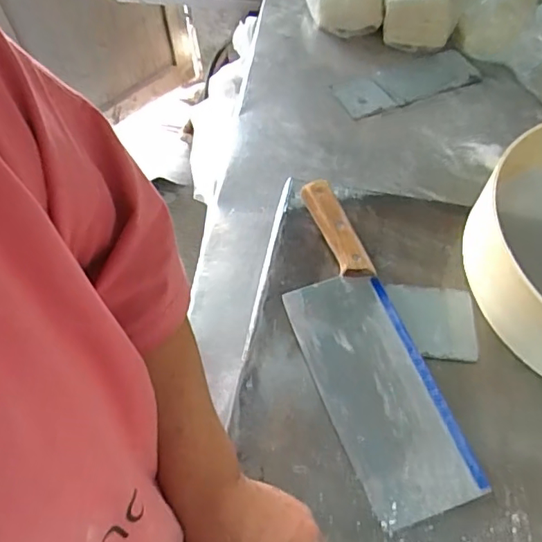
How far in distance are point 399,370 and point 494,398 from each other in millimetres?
83

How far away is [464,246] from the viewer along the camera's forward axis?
0.545 meters

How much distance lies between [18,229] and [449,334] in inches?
15.73

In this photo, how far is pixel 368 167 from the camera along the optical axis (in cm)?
63.6

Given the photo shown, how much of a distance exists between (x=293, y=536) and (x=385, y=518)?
11.3 cm

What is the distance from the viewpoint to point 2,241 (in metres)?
0.192

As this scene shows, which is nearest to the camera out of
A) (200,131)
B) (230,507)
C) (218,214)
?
(230,507)

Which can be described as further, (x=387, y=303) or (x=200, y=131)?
(x=200, y=131)

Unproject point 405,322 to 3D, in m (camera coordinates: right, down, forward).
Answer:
(0.125, 0.048, 0.507)

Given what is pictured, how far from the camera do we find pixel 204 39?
1449mm

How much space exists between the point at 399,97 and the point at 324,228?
26.2 cm

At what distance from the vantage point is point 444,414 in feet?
1.503

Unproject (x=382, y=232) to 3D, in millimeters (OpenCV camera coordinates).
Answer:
(117, -41, 564)

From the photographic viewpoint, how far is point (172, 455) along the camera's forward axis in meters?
0.343

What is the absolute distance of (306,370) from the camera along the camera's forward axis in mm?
491

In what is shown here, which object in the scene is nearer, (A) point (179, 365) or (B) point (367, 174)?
(A) point (179, 365)

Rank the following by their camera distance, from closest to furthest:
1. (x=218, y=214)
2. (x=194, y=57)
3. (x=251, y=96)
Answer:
(x=218, y=214) → (x=251, y=96) → (x=194, y=57)

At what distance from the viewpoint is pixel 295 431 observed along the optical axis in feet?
1.512

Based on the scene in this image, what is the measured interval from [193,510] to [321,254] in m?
0.284

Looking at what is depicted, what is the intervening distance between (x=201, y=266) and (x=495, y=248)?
11.58 inches

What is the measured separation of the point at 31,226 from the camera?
0.205 meters

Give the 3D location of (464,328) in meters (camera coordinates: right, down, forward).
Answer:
(0.177, 0.052, 0.497)
